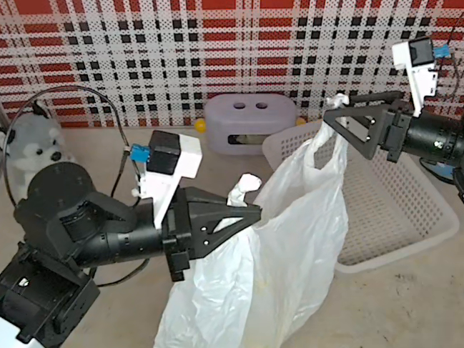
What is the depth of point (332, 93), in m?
1.23
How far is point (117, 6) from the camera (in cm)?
103.0
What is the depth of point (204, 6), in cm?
103.0
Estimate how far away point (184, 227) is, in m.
0.50
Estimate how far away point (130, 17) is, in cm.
105.0
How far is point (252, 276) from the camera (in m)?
0.59
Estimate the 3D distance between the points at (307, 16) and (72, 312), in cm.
79.0
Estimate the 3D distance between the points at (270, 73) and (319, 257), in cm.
56.5
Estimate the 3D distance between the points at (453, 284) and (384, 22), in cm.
53.9
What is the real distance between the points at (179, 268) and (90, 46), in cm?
72.9
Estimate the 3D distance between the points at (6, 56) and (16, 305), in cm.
78.8
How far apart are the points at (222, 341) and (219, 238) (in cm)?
14.3
